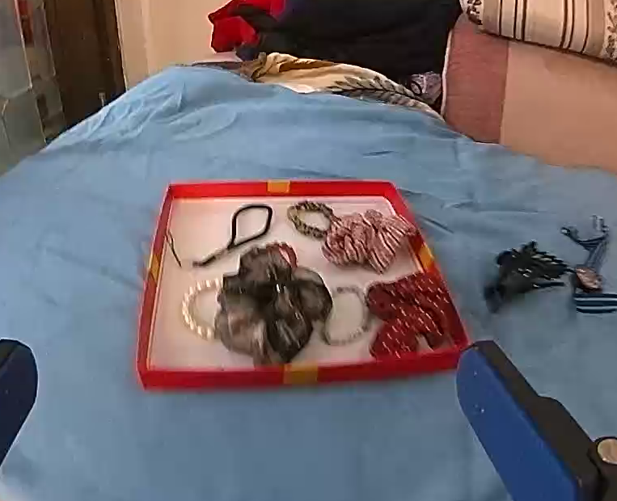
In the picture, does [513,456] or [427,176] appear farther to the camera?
[427,176]

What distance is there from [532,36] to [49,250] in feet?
2.456

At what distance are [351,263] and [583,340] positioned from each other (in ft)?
0.828

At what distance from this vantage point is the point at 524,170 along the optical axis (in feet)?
2.287

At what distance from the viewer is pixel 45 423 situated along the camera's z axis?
33.1 cm

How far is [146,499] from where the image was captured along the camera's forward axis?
0.297 m

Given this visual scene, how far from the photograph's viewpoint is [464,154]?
724 mm

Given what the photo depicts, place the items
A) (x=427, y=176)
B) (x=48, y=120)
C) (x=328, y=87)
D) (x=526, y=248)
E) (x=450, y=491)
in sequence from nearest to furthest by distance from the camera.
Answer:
(x=450, y=491) < (x=526, y=248) < (x=427, y=176) < (x=328, y=87) < (x=48, y=120)

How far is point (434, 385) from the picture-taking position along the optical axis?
1.277 feet

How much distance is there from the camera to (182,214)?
1.788 feet

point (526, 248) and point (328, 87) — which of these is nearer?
point (526, 248)

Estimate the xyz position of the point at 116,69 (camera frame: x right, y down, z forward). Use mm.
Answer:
(-514, -486, 1200)

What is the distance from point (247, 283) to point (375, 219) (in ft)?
0.563

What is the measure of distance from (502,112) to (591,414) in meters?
0.543

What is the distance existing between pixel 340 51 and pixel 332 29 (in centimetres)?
6.5

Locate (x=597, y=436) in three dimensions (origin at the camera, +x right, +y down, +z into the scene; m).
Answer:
(0.245, 0.160, 0.346)

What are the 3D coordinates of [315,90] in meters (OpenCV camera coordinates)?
(0.016, -0.276, 0.827)

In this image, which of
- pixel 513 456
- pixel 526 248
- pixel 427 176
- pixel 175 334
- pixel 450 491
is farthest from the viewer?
pixel 427 176

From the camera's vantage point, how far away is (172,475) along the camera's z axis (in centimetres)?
31.3

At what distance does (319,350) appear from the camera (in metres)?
0.409

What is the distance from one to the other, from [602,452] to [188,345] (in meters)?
0.366

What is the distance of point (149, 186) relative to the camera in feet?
1.974

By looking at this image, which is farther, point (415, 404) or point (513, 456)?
point (415, 404)
